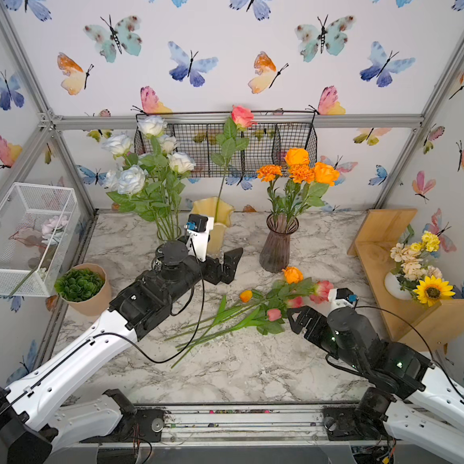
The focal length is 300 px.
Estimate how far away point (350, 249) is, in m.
1.072
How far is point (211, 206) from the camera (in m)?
0.971
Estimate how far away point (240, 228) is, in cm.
118.9
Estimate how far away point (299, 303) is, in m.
0.929
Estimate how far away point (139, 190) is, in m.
0.773
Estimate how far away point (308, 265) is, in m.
1.068
